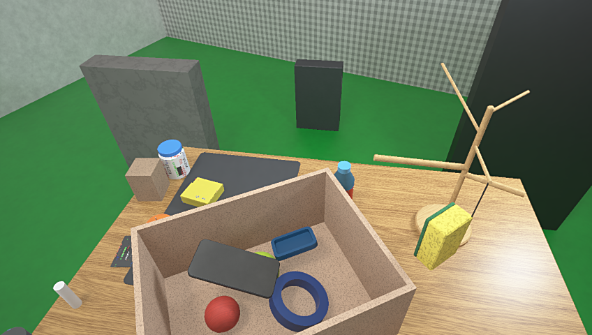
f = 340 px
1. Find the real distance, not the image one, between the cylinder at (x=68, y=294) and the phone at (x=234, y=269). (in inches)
13.2
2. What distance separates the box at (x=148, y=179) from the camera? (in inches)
33.2
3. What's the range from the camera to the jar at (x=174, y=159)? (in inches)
35.5
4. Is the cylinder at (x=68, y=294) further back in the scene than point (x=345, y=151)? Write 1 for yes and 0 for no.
0
